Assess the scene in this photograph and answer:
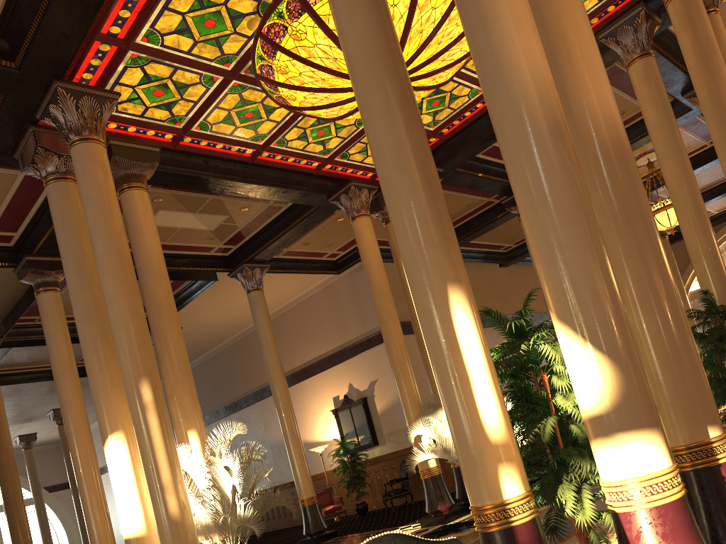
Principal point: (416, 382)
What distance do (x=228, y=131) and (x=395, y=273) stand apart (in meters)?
7.39

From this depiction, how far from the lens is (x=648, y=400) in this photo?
2.87 metres

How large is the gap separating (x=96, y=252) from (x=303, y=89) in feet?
10.00

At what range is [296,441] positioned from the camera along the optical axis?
40.9 ft

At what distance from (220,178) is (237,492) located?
194 inches

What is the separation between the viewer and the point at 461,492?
1061 cm

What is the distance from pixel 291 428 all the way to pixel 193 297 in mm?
4058

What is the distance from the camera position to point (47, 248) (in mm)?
9625

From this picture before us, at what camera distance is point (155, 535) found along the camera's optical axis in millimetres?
6666

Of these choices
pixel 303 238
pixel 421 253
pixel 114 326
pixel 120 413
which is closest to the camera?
pixel 421 253

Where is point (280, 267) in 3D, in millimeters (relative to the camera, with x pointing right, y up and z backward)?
(-2983, 2571, -13849)

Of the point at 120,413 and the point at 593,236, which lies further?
the point at 120,413

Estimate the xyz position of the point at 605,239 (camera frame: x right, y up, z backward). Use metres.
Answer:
(1.14, 0.84, -3.64)

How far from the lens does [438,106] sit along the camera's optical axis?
9.37 metres

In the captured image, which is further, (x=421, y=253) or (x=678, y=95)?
(x=678, y=95)

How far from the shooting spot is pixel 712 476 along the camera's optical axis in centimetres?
340

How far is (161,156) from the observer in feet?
27.5

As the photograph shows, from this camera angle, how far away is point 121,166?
24.7 ft

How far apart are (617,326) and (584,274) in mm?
290

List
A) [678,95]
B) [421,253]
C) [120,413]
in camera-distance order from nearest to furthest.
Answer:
[421,253] → [120,413] → [678,95]

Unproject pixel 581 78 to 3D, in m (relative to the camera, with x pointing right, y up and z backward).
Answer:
(0.98, 1.80, -3.65)

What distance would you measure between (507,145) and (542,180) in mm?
282

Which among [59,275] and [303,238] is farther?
[303,238]
